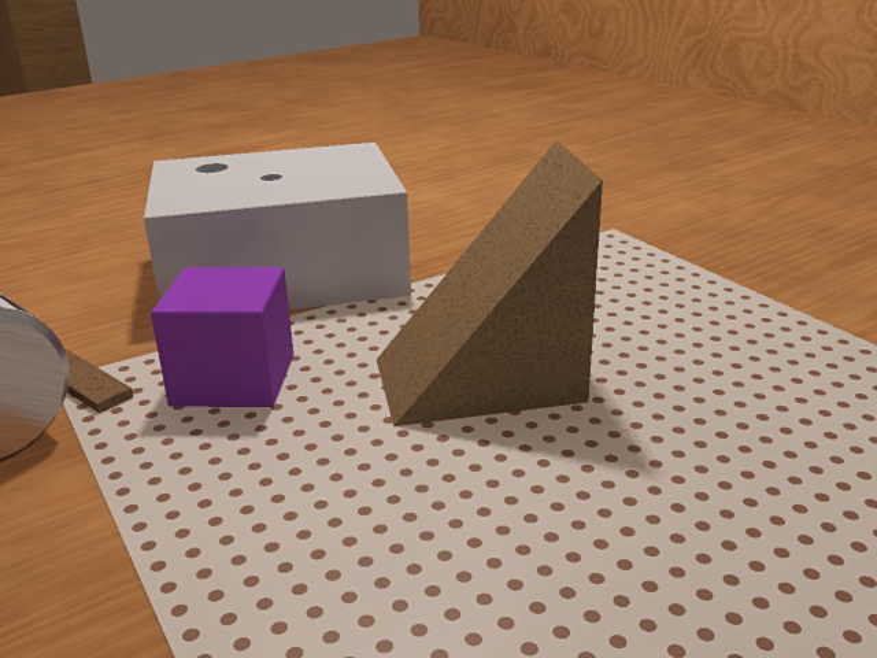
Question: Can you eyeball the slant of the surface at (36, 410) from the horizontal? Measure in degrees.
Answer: 90

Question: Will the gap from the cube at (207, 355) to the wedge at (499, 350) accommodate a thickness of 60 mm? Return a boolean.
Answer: False

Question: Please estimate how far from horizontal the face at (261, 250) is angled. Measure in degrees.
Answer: 90

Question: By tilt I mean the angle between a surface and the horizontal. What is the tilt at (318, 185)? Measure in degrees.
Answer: 0

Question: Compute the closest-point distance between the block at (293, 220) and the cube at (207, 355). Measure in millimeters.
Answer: 39

